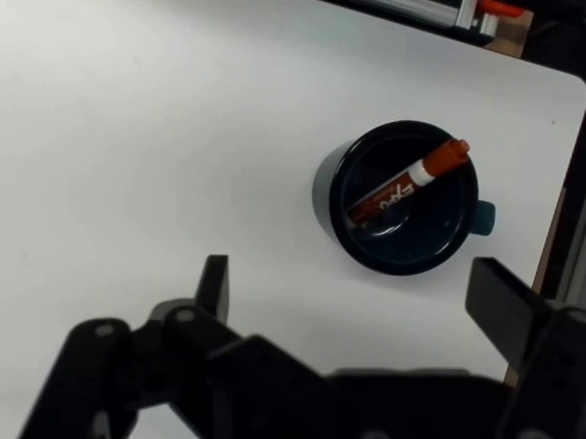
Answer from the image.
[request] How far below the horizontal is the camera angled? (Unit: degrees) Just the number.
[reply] 80
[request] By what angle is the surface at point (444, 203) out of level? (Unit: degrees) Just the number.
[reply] 81
